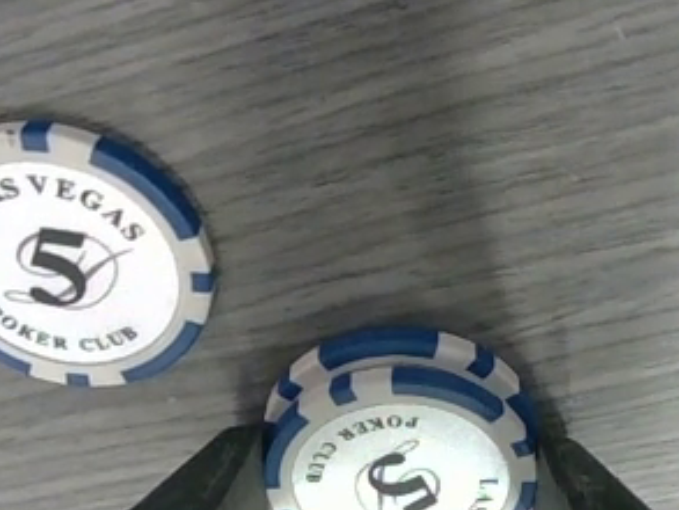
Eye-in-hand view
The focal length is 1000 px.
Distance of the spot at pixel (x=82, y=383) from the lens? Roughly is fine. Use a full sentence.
The photo places the spot at pixel (x=82, y=383) at a depth of 6 inches.
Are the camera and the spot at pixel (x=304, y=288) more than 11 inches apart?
No
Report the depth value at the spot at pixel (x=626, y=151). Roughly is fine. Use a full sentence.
The distance between the lens and the spot at pixel (x=626, y=151) is 5 inches.
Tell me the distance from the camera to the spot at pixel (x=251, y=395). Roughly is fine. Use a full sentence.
The spot at pixel (x=251, y=395) appears at a camera distance of 6 inches.
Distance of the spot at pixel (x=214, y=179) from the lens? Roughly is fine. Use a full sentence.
From where the picture was taken, the spot at pixel (x=214, y=179) is about 5 inches away.
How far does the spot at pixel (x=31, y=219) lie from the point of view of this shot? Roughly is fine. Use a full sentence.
Looking through the camera, the spot at pixel (x=31, y=219) is about 5 inches away.
